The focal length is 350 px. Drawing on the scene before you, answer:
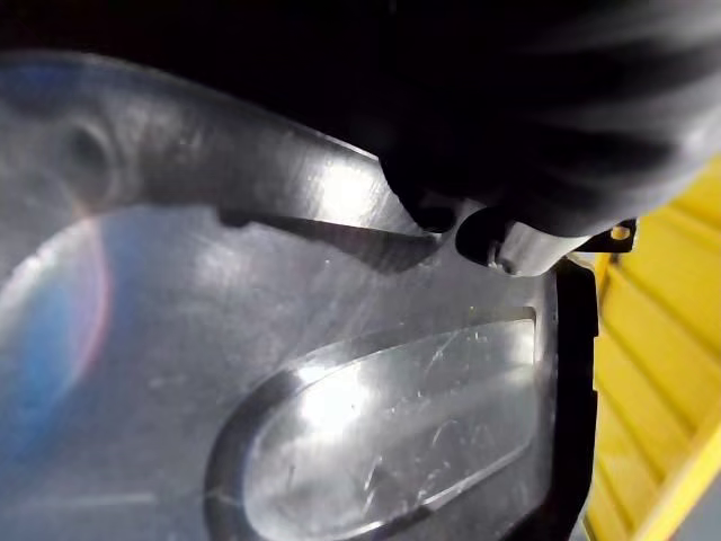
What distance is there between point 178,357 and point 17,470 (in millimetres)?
33

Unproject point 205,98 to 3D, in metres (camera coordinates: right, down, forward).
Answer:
(-0.033, -0.039, 0.071)

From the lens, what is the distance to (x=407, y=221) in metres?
0.100

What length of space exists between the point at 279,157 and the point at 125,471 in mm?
80

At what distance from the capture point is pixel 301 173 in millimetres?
84

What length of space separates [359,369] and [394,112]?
76 millimetres

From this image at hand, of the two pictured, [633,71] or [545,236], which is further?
[545,236]

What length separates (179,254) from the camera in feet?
0.257

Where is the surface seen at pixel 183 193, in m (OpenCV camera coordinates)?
(-0.040, -0.021, 0.076)

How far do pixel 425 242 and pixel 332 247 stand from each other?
0.104 feet

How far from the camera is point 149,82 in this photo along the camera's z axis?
2.61 inches

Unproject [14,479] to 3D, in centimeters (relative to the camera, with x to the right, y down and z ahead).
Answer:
(-6.6, 3.5, 6.5)

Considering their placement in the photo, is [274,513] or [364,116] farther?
[274,513]

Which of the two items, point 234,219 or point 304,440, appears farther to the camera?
point 304,440

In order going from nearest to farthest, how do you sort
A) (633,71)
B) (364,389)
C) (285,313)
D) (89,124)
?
(633,71), (89,124), (285,313), (364,389)

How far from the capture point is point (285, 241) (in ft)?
0.294

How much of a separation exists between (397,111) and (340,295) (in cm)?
5.0

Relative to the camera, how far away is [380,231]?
9.9 centimetres

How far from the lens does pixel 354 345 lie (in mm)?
110

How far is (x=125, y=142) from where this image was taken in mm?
68

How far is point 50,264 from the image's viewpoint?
0.067 m

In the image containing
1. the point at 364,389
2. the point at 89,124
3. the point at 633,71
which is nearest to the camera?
the point at 633,71

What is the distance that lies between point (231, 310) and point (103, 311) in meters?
0.025
